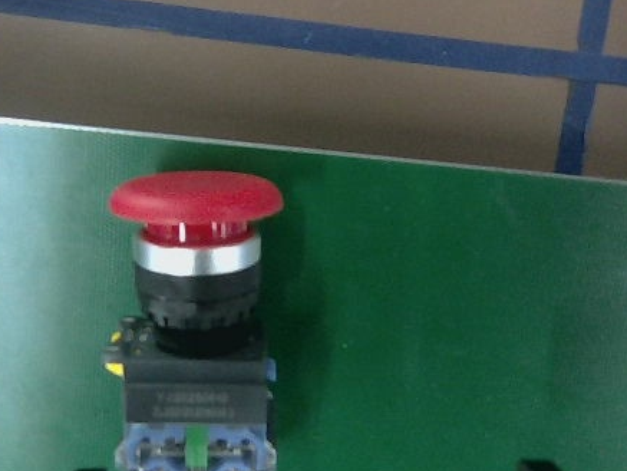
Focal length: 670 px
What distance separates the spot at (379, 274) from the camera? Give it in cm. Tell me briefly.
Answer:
The spot at (379, 274) is at a depth of 17.7 cm.
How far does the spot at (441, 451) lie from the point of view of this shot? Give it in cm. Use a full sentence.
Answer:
The spot at (441, 451) appears at a camera distance of 18.4 cm.
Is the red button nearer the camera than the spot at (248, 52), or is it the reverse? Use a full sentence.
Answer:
Between the red button and the spot at (248, 52), the lens is nearest to the red button.
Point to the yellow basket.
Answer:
There isn't a yellow basket in this view.
